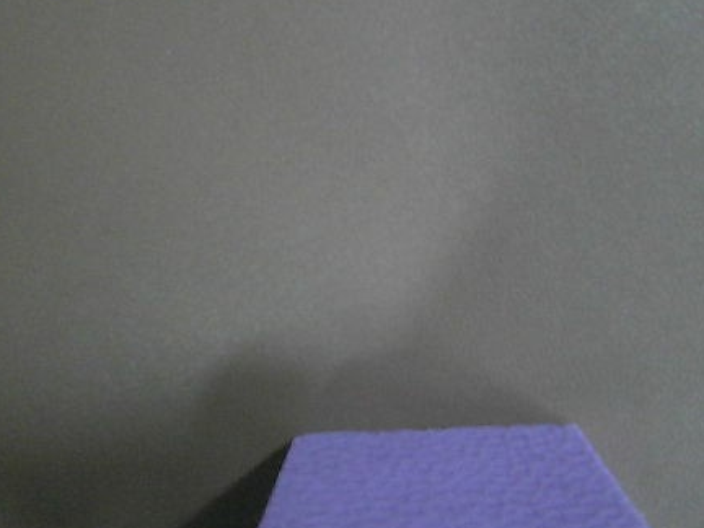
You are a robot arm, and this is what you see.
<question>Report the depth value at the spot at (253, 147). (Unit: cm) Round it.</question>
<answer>16 cm.</answer>
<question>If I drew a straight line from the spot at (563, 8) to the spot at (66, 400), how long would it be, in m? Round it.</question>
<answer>Somewhere around 0.13 m.</answer>
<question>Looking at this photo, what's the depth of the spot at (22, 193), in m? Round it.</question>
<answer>0.16 m from the camera.</answer>
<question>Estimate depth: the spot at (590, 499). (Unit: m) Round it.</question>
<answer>Estimated at 0.12 m.</answer>
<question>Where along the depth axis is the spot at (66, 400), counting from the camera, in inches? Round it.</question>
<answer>Roughly 6 in.</answer>
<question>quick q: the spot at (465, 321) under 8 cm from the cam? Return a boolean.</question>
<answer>False</answer>
